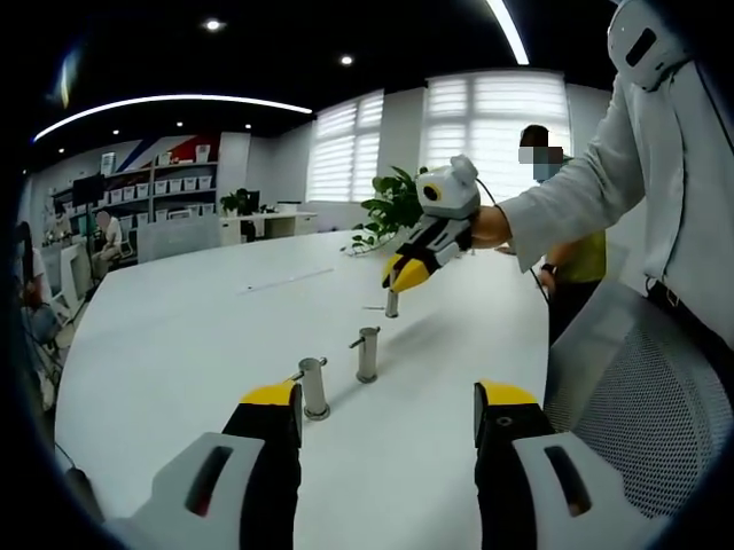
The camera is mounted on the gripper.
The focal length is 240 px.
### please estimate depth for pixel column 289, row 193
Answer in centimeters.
436.3 cm

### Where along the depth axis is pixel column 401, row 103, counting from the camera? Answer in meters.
2.551 m

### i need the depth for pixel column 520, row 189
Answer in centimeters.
201.0 cm

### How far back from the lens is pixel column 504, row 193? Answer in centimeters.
212.5 cm

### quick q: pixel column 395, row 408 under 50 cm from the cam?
Yep

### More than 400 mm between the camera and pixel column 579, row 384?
Nope

